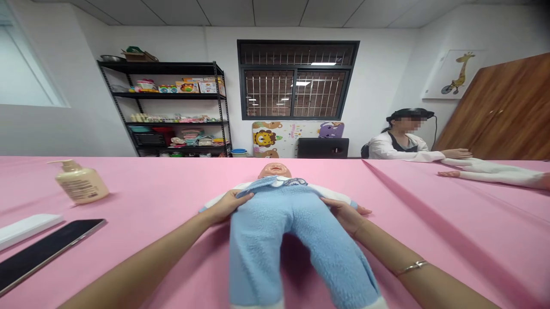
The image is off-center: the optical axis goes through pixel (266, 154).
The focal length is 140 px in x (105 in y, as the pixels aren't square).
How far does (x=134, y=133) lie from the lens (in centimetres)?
240.6

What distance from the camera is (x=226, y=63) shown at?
1.942 metres

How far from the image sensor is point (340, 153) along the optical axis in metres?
2.535

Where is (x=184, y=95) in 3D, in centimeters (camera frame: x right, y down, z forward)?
(-119.4, -114.4, 200.2)

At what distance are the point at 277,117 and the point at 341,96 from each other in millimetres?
1164

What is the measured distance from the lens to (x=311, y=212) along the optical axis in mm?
234

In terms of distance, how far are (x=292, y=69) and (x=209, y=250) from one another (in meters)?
2.623

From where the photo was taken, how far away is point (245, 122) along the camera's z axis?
87.91 inches

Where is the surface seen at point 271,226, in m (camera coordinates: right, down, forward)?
(0.008, 0.145, 0.207)

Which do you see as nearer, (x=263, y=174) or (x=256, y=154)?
(x=263, y=174)

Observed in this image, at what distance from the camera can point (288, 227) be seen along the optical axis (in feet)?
0.755

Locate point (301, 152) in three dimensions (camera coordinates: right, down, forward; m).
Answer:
(0.635, -0.050, 2.465)

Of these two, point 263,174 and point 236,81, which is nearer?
point 263,174

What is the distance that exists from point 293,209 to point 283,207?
0.062 feet

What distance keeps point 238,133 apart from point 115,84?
74.03 inches

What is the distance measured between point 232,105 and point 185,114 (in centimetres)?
76.9

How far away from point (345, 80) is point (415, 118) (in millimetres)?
1657

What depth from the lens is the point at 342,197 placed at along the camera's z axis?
1.223 feet

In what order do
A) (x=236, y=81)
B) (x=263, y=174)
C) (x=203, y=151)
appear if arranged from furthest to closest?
(x=203, y=151)
(x=236, y=81)
(x=263, y=174)

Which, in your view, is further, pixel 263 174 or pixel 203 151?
pixel 203 151

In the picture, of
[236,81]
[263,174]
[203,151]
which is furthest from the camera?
[203,151]

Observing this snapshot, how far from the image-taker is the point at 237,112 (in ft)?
7.245

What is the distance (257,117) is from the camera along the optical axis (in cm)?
226.4
